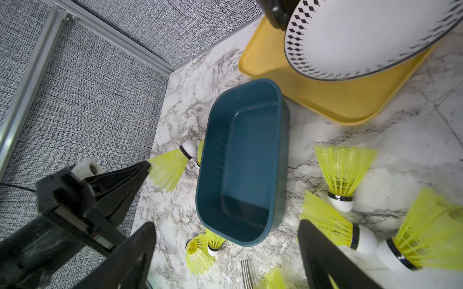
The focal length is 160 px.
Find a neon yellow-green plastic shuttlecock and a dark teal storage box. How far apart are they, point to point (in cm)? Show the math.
Neon yellow-green plastic shuttlecock: at (200, 261), depth: about 33.1 cm
Dark teal storage box: at (241, 180), depth: about 32.9 cm
Gap in the image plane: about 17.8 cm
Depth gap = 33.1 - 32.9 = 0.2 cm
Straight-line distance = sqrt(gap in the image plane^2 + depth gap^2) = sqrt(17.8^2 + 0.2^2) = 17.8 cm
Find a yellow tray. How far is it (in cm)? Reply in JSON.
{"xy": [351, 101], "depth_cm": 23.2}
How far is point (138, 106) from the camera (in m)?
0.731
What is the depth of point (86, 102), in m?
0.603
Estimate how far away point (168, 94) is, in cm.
72.7
